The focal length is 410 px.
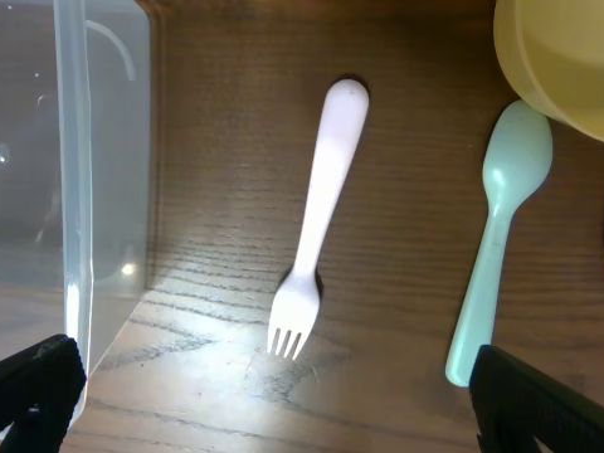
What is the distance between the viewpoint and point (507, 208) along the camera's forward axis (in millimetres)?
219

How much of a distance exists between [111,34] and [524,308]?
0.871 ft

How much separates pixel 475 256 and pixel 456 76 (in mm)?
95

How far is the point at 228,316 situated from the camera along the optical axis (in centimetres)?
23.7

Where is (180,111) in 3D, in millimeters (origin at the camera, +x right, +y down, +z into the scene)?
(-64, -60, 210)

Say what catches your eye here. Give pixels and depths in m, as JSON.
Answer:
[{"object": "pale green spoon", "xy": [497, 239], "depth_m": 0.223}, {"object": "white fork", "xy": [315, 215], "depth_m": 0.219}, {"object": "yellow bowl", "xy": [589, 63], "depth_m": 0.208}]

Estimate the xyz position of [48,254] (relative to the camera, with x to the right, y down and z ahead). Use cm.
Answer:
(-14.8, 1.7, 22.6)

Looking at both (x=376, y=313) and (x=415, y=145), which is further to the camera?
(x=376, y=313)

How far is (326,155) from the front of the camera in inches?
8.26

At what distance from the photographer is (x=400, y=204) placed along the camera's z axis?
222 millimetres

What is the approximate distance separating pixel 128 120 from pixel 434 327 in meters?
0.20

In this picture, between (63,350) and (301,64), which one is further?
(301,64)

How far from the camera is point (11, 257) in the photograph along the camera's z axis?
0.744 feet

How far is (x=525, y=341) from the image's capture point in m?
0.24

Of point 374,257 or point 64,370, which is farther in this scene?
point 374,257

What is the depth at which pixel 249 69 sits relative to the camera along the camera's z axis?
0.20 metres

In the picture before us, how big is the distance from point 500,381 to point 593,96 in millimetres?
184

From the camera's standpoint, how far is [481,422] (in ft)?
0.31
